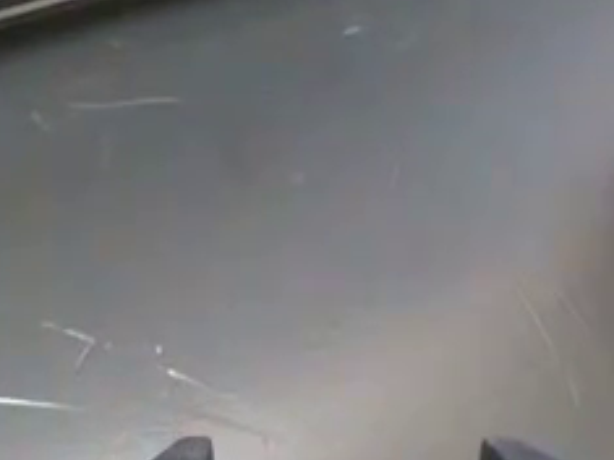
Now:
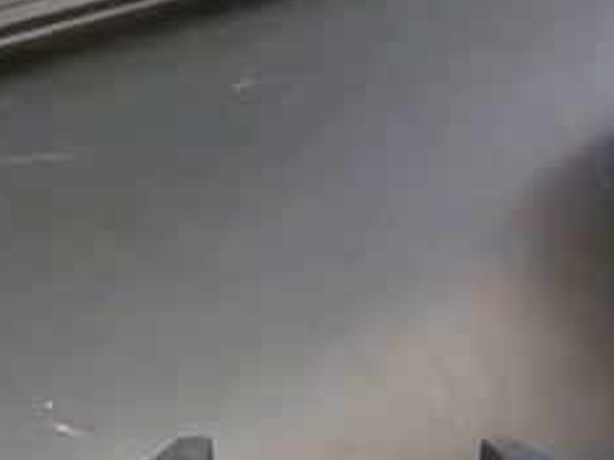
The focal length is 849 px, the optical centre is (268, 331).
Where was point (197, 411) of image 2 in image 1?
[304, 361]
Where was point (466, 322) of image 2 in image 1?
[579, 280]
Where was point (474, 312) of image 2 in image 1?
[587, 270]
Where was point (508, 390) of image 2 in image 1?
out of view
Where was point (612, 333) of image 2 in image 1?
out of view
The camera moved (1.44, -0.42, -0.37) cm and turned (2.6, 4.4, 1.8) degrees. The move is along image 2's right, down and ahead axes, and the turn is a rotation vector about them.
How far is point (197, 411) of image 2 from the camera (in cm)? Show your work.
Same point in image 1: (304, 361)
Lens distortion: small
Corrected for the turn = (304, 361) rotated by (-2.6, -4.4, -1.8) degrees = (240, 400)
Shift in x = 240 - 197 = 43 px
Pixels from centre = 240 - 268 = -28 px
Depth = (focal length * move right - pixels from centre * move ahead) / shift = (849 * 1.44 - (-28) * (-0.37)) / 43 = (1222.56 - 10.36) / 43 = 1212.2 / 43 = 28.2 cm
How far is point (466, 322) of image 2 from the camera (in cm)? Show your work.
Same point in image 1: (579, 280)
Lens distortion: small
Corrected for the turn = (579, 280) rotated by (-2.6, -4.4, -1.8) degrees = (505, 311)
Shift in x = 505 - 466 = 39 px
Pixels from centre = 505 - 268 = 237 px
Depth = (focal length * move right - pixels from centre * move ahead) / shift = (849 * 1.44 - 237 * (-0.37)) / 39 = (1222.56 - (-87.69)) / 39 = 1310.25 / 39 = 33.6 cm
